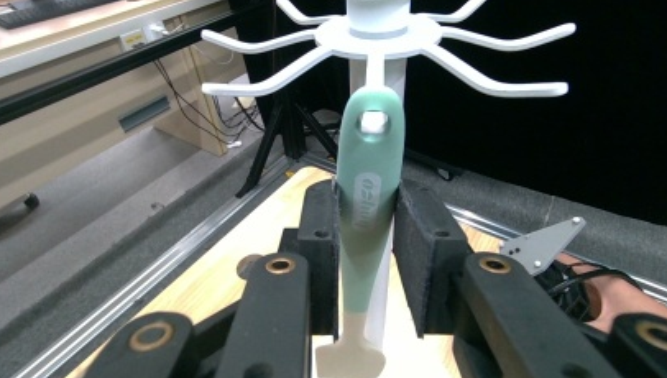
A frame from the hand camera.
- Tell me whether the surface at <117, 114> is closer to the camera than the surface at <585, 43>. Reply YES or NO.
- NO.
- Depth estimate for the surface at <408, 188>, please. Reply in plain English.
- It's roughly 4.0 inches from the lens.
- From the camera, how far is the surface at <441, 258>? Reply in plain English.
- Close to 3.0 inches.
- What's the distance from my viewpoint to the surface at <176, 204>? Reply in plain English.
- About 61.0 inches.
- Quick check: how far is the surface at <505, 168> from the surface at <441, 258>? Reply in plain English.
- Best guess: 55.2 inches.
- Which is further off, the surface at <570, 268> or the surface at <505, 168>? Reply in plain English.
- The surface at <505, 168> is further away.
